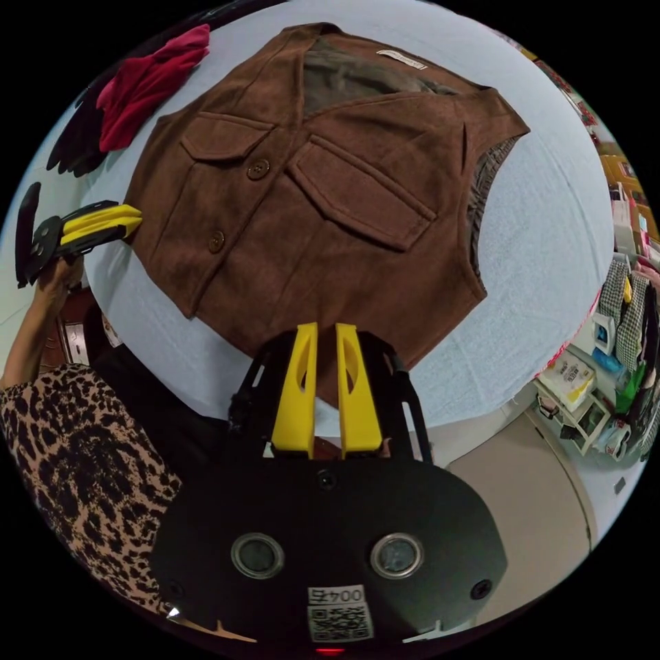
Depth reading at the spot at column 465, row 232, in cm?
=> 12.2 centimeters
Give the depth of the spot at column 331, row 180 relative to the camera. Give it in cm.
=> 12.2 centimeters
Distance of the spot at column 456, row 262 from the lens, in cm?
=> 13.0 centimeters
What's the distance from my viewpoint to the spot at column 272, row 228, in cm?
=> 14.1 centimeters
distance from camera to the spot at column 411, row 189, in cm?
=> 11.9 centimeters
How far from the camera would you say the spot at column 436, row 217 is, in cm?
=> 12.3 centimeters
